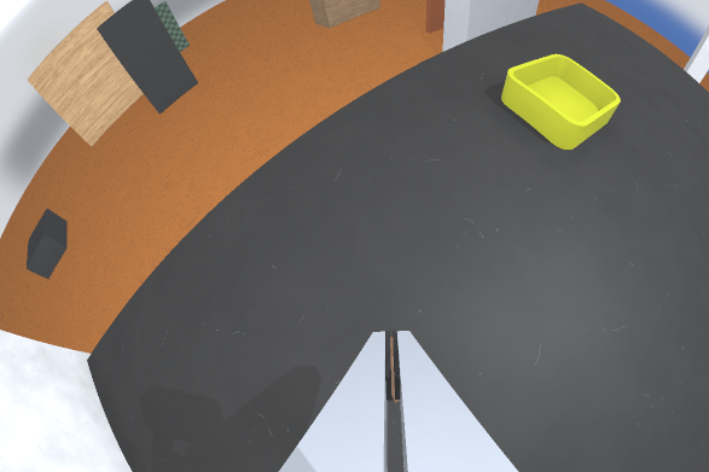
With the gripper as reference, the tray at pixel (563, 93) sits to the right.
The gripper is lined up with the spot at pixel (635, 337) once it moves 21.6 cm to the right and 5.1 cm down.
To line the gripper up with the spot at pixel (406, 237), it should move 1.4 cm to the right and 1.8 cm up.
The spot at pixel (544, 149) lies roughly 26.3 cm from the fingertips.
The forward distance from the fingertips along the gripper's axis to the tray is 23.4 cm.
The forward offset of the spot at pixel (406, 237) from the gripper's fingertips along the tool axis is 12.8 cm.
